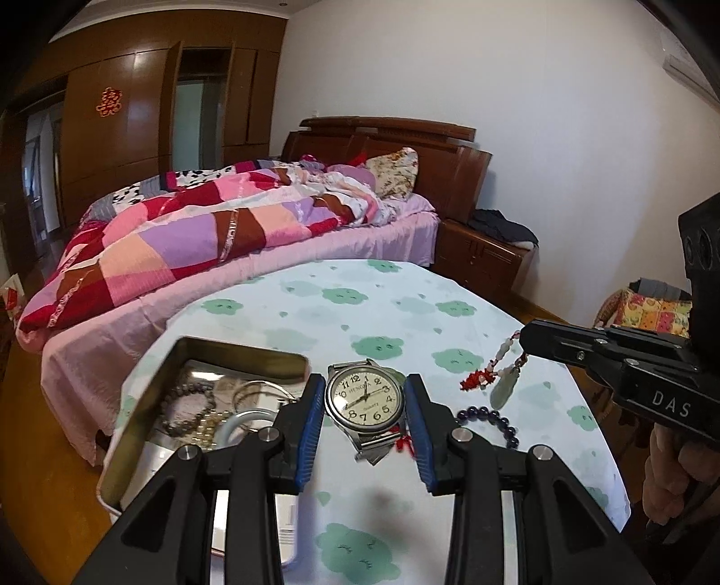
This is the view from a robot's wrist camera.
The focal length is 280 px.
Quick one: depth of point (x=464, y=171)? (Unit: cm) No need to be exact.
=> ~141 cm
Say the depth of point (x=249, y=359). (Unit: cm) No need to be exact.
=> ~27 cm
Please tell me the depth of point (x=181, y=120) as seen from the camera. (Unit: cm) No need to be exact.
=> ~239 cm
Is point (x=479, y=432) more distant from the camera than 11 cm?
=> yes
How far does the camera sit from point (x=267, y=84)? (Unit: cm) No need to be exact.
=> ~238 cm
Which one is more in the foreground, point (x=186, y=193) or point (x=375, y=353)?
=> point (x=375, y=353)
